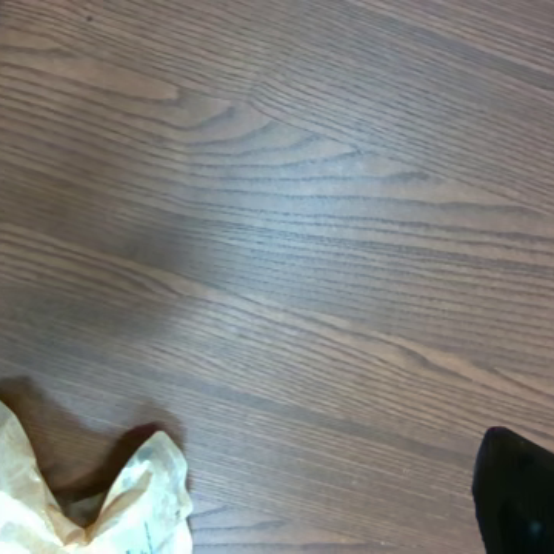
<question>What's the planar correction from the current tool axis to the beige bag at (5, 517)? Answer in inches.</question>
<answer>left: 4.9in, then down: 7.8in</answer>
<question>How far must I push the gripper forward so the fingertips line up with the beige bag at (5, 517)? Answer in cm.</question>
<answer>14.2cm</answer>
